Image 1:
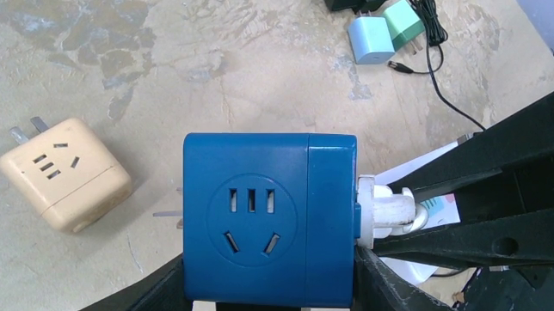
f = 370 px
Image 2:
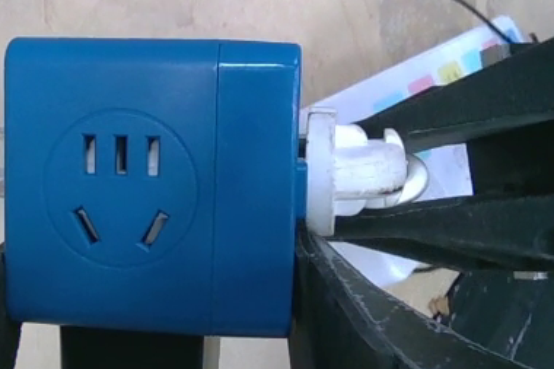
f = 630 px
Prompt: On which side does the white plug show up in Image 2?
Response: right

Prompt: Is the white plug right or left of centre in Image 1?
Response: right

